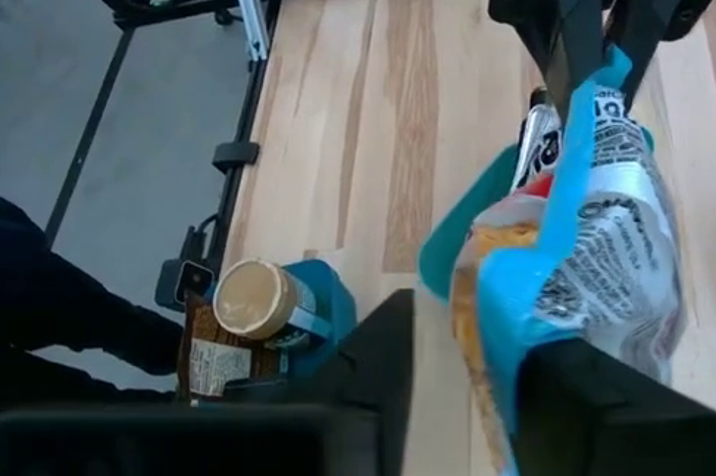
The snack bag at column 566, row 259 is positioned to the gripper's right.
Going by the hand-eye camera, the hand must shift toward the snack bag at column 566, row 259 up.
